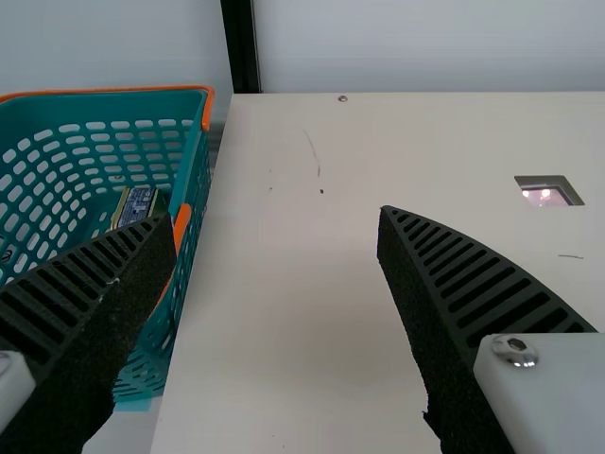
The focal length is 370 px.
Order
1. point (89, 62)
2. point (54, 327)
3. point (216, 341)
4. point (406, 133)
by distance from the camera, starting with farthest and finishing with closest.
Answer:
1. point (89, 62)
2. point (406, 133)
3. point (216, 341)
4. point (54, 327)

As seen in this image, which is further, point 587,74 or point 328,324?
point 587,74

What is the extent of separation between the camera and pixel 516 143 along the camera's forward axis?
1.538 ft

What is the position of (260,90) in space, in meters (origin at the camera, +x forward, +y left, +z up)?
(0.569, 0.066, 0.202)

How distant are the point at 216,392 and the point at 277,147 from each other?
0.967ft

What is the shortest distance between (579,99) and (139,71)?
673 mm

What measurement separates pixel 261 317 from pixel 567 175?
390 mm

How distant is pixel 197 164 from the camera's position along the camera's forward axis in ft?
1.22

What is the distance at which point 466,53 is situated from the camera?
1.841 feet

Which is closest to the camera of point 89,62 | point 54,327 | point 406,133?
point 54,327

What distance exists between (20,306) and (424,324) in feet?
0.31

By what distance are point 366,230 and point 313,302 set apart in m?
0.10

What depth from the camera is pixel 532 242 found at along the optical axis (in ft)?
1.20

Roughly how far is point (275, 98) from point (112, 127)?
0.23 metres

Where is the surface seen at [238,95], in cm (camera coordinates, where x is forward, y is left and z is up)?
(55.0, 9.6, 18.8)

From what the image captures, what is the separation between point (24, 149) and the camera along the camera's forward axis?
457 mm

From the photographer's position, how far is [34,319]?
8.0 centimetres

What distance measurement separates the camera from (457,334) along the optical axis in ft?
0.26

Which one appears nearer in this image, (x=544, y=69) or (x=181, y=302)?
(x=181, y=302)

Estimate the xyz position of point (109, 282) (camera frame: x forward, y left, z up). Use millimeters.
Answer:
(93, 49, -16)

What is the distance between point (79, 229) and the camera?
0.54 metres

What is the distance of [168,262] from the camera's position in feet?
0.42

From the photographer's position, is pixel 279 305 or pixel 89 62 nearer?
pixel 279 305
